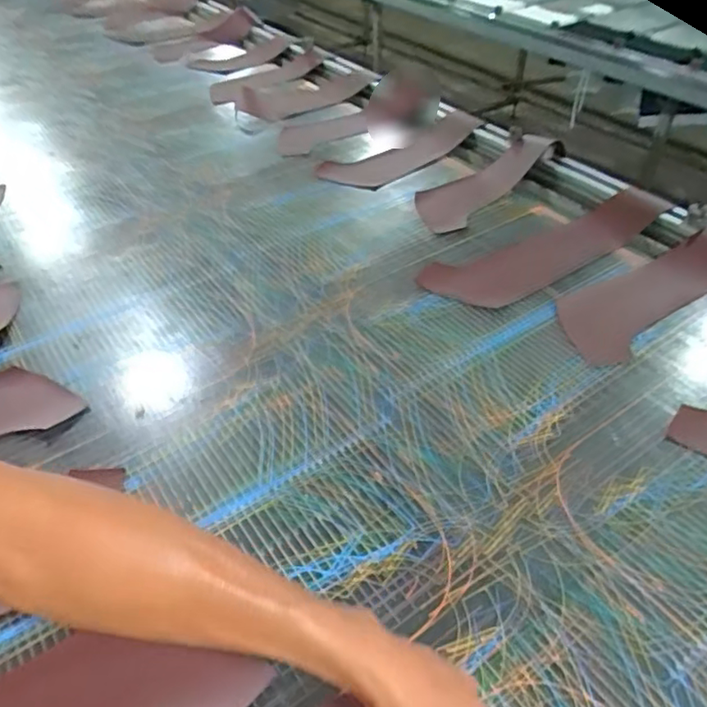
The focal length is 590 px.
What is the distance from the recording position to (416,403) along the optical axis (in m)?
0.721

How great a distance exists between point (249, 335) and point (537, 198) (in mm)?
562

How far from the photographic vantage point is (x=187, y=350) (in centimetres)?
78.2

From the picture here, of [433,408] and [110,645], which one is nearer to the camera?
[110,645]

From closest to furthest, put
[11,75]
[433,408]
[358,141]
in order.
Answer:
[433,408] → [358,141] → [11,75]

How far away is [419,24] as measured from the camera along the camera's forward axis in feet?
7.089

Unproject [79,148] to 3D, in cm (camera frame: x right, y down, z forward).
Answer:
(-54.2, -40.7, 117.9)

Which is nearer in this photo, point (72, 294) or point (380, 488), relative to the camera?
point (380, 488)

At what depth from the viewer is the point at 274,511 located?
618 mm

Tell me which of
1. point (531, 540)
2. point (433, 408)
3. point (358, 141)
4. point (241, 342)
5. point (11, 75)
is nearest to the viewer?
point (531, 540)

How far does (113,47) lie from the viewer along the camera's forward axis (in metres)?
1.494

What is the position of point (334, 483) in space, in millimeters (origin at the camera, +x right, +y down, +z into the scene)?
(-21, 140, 641)

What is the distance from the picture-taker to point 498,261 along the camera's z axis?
93.0 cm

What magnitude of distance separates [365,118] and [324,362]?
0.709 meters

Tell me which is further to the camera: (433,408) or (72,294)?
(72,294)

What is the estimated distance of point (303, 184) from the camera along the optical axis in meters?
1.096

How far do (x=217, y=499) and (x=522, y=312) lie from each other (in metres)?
0.479

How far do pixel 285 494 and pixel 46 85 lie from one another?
1.301 m

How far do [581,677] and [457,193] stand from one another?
0.797 meters

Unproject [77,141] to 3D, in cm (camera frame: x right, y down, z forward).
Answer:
(-55.4, -42.5, 119.3)

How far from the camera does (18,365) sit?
2.519 feet

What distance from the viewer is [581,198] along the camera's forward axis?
1.005 m

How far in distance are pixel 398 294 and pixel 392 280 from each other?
0.117 feet
